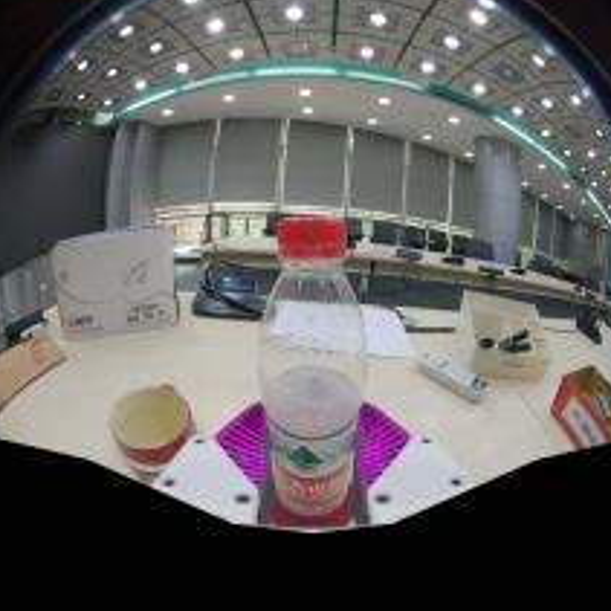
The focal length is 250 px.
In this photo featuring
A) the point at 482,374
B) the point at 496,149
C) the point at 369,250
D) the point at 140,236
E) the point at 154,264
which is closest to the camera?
the point at 482,374

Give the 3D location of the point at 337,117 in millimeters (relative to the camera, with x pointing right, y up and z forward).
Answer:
(561, 3518, 3729)

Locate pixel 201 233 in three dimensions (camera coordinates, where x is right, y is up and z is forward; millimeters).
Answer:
(-2066, 1418, 4556)

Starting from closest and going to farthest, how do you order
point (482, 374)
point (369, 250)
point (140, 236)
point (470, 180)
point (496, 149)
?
point (482, 374) < point (140, 236) < point (369, 250) < point (496, 149) < point (470, 180)

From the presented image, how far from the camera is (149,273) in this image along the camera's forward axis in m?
0.44

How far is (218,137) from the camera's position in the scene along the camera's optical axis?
392.6cm

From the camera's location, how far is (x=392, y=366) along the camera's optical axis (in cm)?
42.1

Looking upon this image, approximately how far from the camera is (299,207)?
4.69 metres

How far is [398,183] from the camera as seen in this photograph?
470.5 cm

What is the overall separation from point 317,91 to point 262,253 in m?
3.04

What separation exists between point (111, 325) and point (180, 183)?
16.066 ft

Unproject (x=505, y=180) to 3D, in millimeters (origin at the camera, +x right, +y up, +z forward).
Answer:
(3305, 2075, 2766)

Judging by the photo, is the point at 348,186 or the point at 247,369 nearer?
the point at 247,369

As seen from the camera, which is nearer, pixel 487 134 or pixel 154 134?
pixel 487 134

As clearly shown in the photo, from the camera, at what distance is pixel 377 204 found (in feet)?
15.86

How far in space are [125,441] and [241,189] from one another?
16.392 feet

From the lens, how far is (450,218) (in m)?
5.07

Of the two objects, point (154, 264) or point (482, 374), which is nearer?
point (482, 374)

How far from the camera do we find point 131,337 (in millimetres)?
441

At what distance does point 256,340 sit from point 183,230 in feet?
16.10

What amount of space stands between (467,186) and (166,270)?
675.9 cm

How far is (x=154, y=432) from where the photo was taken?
0.15 m

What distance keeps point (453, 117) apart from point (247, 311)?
14.409ft
